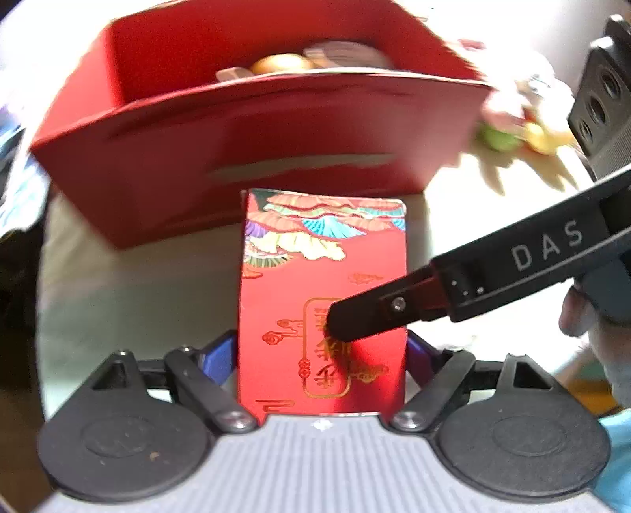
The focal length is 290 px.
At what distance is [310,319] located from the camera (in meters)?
0.128

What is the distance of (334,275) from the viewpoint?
13.1cm

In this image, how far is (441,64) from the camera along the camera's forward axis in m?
0.195

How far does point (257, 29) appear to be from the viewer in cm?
22.1

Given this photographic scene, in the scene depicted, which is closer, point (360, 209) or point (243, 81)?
point (243, 81)

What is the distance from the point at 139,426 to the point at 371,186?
217 millimetres

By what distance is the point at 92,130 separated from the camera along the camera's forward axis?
9.5 centimetres

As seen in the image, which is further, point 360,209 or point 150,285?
point 150,285

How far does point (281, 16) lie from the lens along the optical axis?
0.214 metres

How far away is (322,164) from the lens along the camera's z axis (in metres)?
0.184

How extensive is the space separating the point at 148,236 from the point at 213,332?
8.9 cm

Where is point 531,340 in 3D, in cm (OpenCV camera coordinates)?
(19.3, 7.3, 21.9)

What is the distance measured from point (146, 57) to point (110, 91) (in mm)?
58

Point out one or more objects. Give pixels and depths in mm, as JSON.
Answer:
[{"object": "small red carton", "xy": [322, 300], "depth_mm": 130}, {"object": "pale bench", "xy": [138, 288], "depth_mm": 190}, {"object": "big open red box", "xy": [245, 146], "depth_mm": 148}, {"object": "orange ball", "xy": [276, 65], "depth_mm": 230}]

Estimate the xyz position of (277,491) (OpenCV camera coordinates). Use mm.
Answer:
(-9, 41, 40)

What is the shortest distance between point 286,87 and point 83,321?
8.80 inches

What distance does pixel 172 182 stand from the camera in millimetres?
153

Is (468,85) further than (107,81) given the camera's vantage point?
No
